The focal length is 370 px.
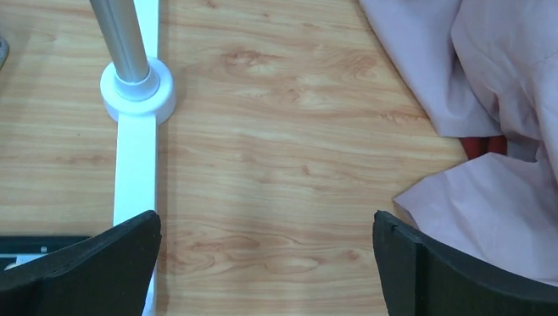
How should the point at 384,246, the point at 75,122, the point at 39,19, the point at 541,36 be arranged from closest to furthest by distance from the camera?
the point at 384,246 → the point at 541,36 → the point at 75,122 → the point at 39,19

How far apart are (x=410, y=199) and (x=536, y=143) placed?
11.1 cm

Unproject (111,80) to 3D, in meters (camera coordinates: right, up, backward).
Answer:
(-0.133, 0.061, -0.291)

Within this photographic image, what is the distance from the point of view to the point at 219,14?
14.47 inches

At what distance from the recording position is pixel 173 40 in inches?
13.71

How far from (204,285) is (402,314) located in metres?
0.20

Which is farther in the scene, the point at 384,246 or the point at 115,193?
the point at 115,193

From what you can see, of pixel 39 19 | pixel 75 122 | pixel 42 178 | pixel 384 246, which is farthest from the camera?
pixel 39 19

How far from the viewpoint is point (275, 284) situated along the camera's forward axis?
11.21 inches

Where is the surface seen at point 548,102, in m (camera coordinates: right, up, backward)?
(0.191, 0.039, -0.258)

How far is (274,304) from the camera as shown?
0.28 metres

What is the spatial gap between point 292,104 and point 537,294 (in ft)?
0.96

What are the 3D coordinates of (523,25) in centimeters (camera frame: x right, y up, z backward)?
(17.6, 9.5, -26.4)

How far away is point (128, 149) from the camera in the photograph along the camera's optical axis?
0.927ft

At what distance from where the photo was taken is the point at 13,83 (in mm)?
308

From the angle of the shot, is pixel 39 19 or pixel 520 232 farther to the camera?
pixel 39 19

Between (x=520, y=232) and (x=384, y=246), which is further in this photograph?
(x=520, y=232)

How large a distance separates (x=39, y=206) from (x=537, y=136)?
0.39m

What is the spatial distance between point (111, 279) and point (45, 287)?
30mm

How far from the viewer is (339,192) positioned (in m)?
0.32

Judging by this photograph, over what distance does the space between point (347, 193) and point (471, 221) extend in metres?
0.11

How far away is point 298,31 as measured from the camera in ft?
1.24

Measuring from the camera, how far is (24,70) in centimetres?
31.4
